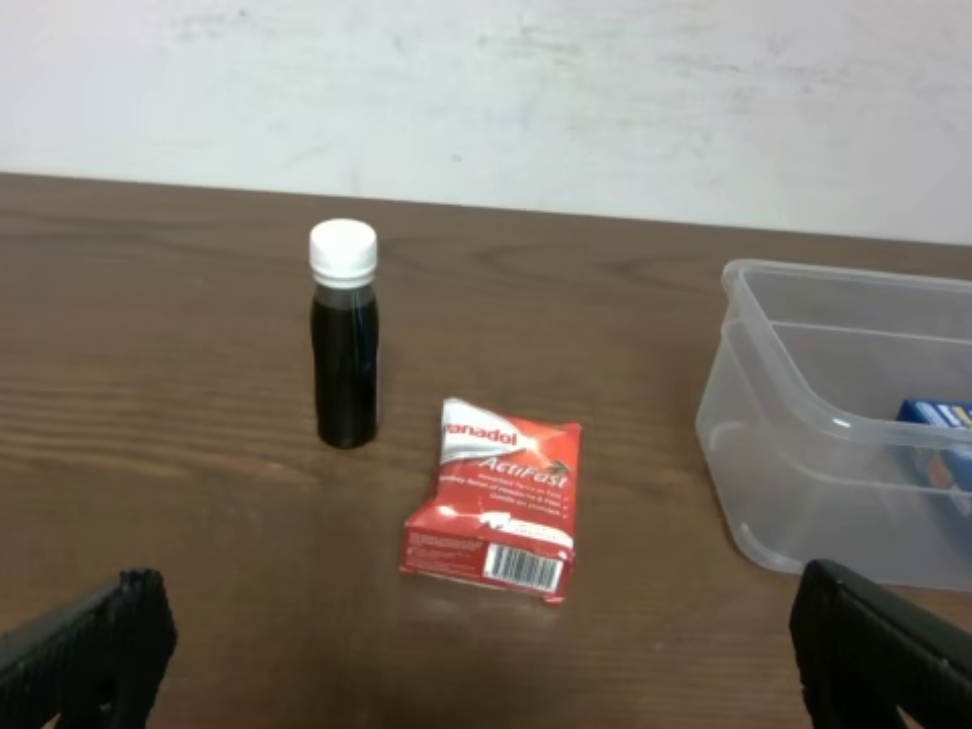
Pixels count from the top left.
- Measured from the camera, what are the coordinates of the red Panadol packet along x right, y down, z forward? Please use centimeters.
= (1.0, 6.8, 26.6)
